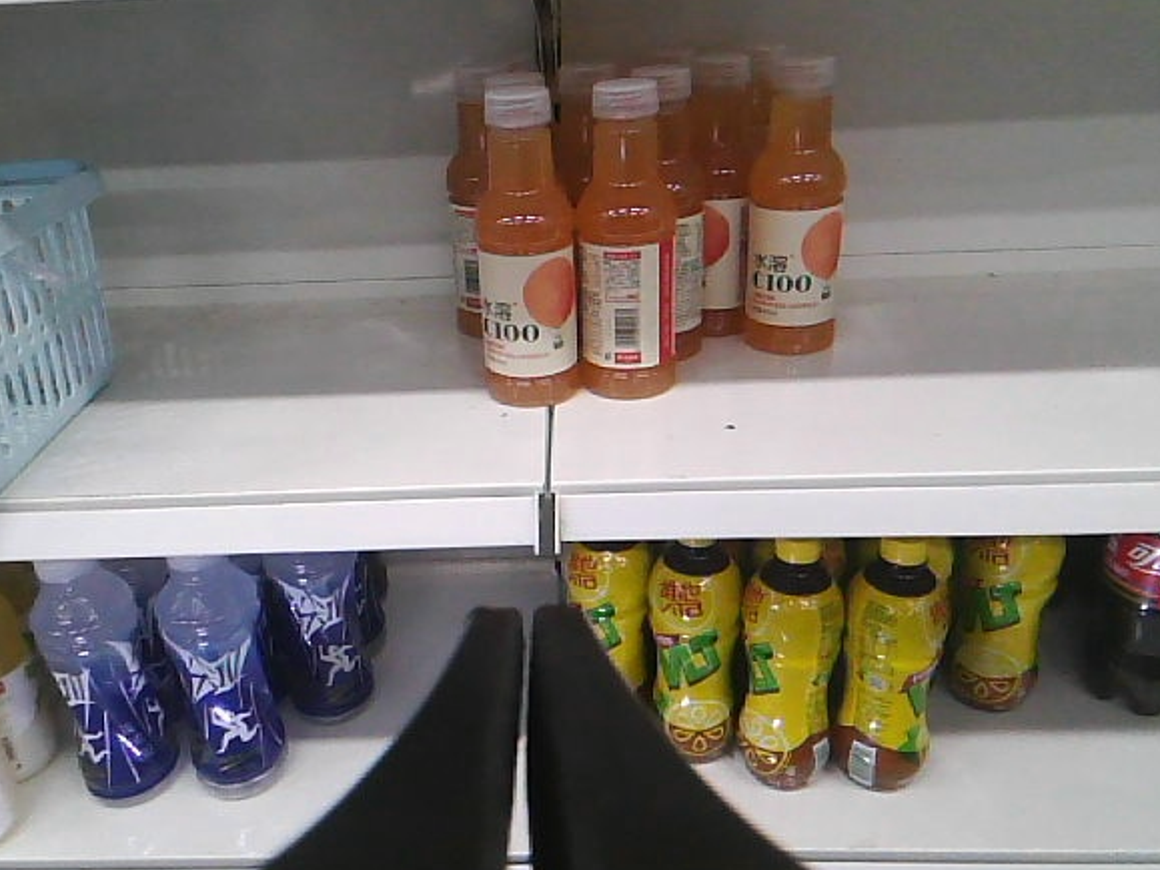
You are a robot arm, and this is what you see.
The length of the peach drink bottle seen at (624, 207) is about 197 mm.
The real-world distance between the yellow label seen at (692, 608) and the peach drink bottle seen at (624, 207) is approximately 282 mm.
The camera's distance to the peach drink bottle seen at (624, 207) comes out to 605 mm.
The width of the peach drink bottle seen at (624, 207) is 58 mm.
